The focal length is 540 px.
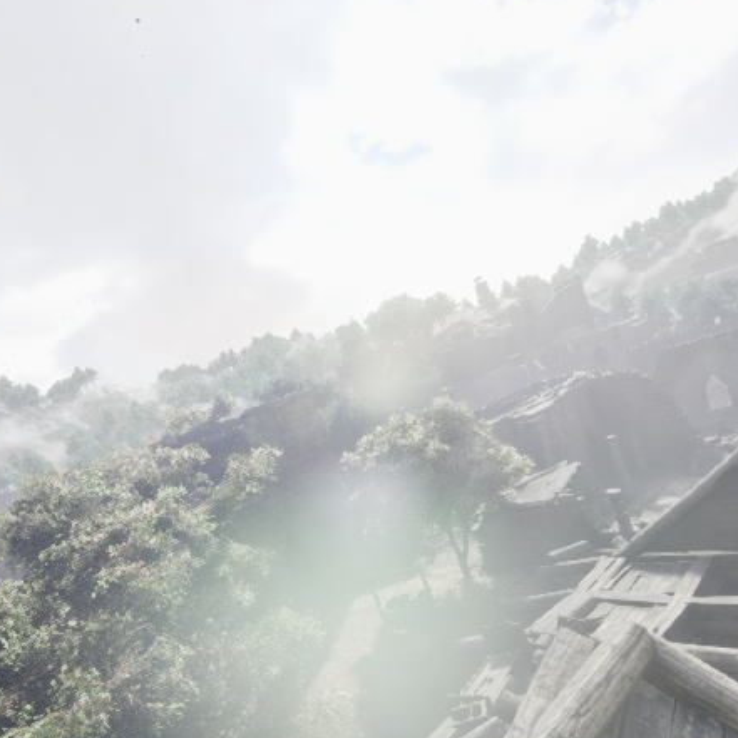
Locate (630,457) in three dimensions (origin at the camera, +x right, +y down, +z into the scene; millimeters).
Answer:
(18469, 6512, 36857)

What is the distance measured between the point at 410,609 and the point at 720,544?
10134mm

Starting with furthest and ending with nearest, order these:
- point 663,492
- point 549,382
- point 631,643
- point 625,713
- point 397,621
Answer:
point 549,382, point 663,492, point 397,621, point 631,643, point 625,713

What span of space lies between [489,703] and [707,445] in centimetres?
3121

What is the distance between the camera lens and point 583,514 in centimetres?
1920

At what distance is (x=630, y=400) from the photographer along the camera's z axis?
119 ft

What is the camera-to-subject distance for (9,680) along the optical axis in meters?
8.08

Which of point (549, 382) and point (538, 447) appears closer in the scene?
point (538, 447)

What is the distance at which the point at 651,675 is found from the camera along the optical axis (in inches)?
189

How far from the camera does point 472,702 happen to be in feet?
29.3

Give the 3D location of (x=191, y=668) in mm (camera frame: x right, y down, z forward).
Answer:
(-2880, 4918, 8221)

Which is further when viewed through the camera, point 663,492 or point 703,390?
point 703,390

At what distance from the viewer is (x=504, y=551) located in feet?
71.2

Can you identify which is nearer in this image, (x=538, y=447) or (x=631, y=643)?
(x=631, y=643)

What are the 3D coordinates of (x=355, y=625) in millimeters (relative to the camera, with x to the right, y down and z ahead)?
(-494, 9939, 19481)

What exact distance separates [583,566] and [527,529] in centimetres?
573

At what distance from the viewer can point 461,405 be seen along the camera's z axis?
21.6 metres

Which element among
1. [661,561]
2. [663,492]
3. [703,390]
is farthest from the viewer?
[703,390]

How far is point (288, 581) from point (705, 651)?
17.6 metres

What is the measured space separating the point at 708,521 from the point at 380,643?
441 inches

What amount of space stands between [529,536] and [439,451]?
5184mm

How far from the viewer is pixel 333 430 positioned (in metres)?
40.5

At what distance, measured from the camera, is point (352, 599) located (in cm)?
2312
